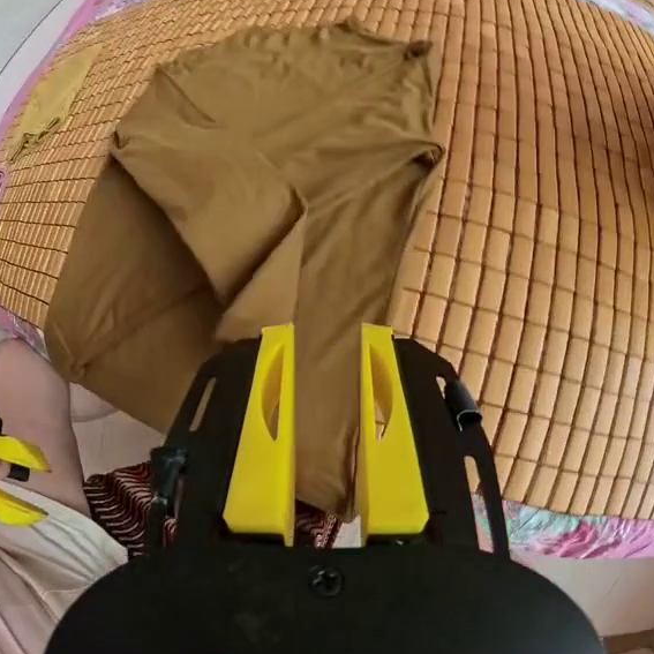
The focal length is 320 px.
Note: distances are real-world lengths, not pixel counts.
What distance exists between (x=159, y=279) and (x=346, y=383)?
19.1 centimetres

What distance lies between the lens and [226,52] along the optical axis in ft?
1.069

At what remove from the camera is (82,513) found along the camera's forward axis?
0.264 metres

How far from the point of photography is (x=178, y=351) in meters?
0.262

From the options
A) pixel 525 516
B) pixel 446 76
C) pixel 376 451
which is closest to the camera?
pixel 376 451

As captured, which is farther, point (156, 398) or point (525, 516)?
point (156, 398)

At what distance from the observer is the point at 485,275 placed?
0.223m

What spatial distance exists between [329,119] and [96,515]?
1.616 ft

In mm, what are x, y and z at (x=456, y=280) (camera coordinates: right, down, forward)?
(96, -34, 227)

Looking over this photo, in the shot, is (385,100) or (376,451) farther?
(385,100)

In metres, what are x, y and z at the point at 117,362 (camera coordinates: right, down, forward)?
(-0.206, 0.035, 0.277)

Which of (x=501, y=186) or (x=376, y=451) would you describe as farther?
(x=501, y=186)

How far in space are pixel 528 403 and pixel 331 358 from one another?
0.150 m

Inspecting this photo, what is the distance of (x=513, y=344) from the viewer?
212 millimetres

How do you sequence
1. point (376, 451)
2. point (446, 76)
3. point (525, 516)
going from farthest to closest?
point (446, 76), point (525, 516), point (376, 451)

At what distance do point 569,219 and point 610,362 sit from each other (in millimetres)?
120

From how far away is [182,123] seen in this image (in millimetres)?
304

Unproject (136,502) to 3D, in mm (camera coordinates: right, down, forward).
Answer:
(-223, 204, 306)

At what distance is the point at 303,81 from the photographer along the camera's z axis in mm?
290

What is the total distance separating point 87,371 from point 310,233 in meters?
0.276

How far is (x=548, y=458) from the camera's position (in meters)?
0.194

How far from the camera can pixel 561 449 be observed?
0.633 ft

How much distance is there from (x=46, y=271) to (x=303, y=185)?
353 mm
